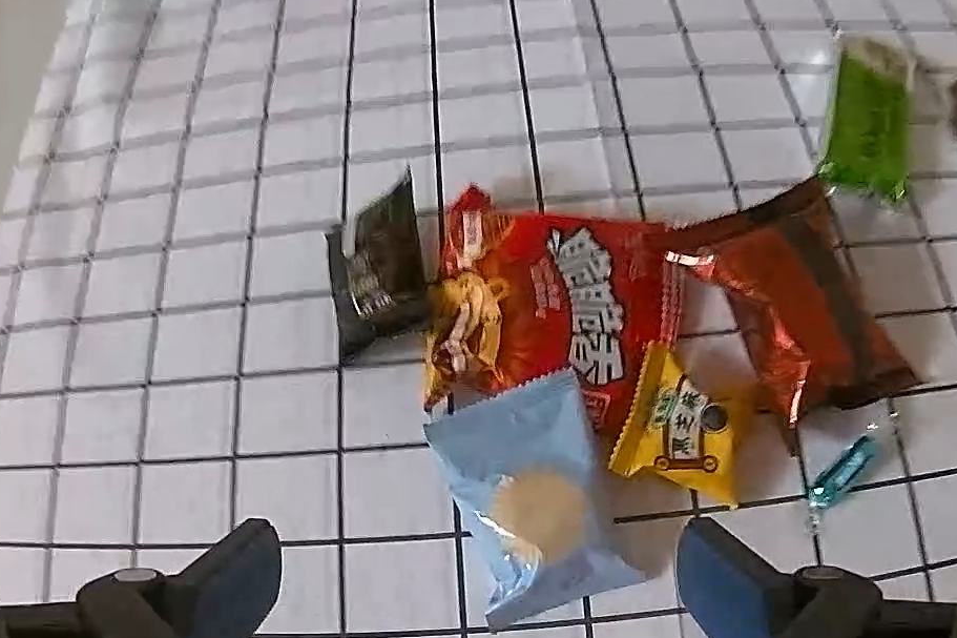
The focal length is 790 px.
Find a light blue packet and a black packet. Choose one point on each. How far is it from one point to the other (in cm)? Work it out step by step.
Light blue packet: pixel (520, 457), depth: about 28.9 cm
Black packet: pixel (380, 295), depth: about 31.6 cm
Difference across the image: about 8.2 cm
Depth difference = 31.6 - 28.9 = 2.7 cm
Straight-line distance = sqrt(difference across the image^2 + depth difference^2) = sqrt(8.2^2 + 2.7^2) = 8.6 cm
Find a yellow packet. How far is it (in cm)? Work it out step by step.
Location: (678, 433)
Edges: (631, 406), (738, 436)
Size in the image = sqrt((738 - 631)^2 + (436 - 406)^2) = 111 px
Actual size: about 4.3 cm
Distance from the camera = focal length * actual size / size in the image = 790 * 4.3 / 111 = 30.6 cm
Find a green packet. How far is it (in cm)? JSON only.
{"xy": [865, 148], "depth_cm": 34.3}
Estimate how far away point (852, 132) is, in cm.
34.7
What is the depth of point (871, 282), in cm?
33.5
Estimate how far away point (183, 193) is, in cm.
39.2
